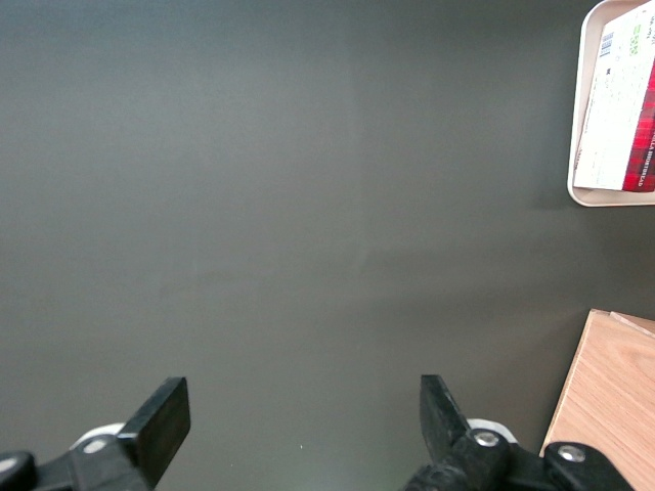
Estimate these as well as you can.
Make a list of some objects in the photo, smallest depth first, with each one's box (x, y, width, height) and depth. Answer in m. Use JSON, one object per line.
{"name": "white red box", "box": [573, 1, 82, 191], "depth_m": 0.455}
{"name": "white plastic tray", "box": [567, 0, 88, 207], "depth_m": 0.491}

